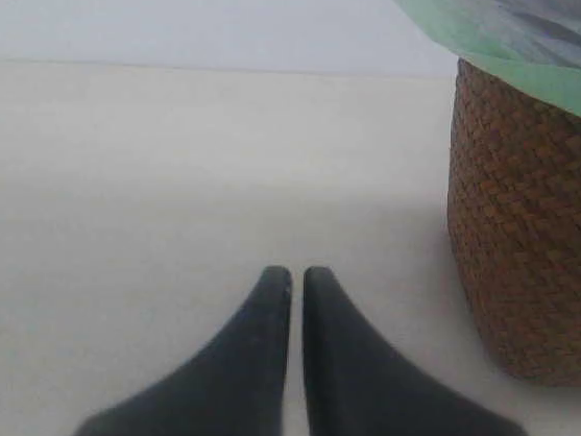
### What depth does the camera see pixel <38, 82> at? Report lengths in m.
approximately 0.621 m

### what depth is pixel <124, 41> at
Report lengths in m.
approximately 0.641 m

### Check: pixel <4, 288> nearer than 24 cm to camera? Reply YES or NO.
NO

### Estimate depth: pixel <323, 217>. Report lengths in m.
approximately 0.428 m

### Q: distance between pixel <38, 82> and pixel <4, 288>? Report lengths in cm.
approximately 34.6 cm

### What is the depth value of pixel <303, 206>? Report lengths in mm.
approximately 439 mm

